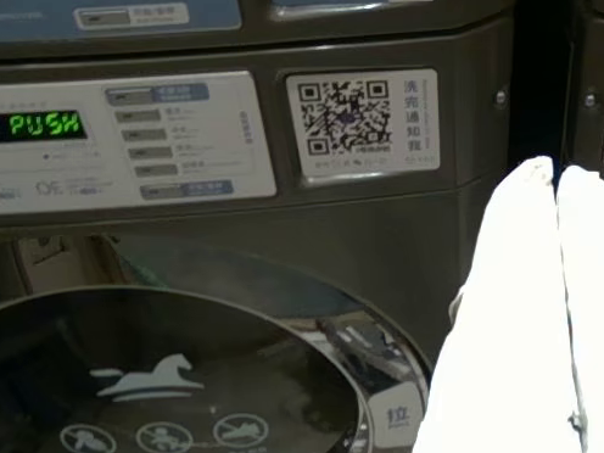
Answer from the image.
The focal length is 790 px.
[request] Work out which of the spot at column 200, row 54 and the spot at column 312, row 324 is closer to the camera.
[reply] The spot at column 200, row 54
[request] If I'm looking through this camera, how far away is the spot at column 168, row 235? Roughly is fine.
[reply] 64 centimetres
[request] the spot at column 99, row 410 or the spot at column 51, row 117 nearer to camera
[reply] The spot at column 51, row 117
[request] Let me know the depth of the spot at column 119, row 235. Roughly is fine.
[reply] 65 centimetres
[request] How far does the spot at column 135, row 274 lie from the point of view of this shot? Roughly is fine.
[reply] 69 centimetres
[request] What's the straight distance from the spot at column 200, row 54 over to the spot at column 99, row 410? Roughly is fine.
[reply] 45 centimetres
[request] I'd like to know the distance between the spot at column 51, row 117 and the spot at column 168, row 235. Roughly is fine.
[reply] 12 centimetres
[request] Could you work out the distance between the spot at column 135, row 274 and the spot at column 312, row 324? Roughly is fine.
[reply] 15 centimetres
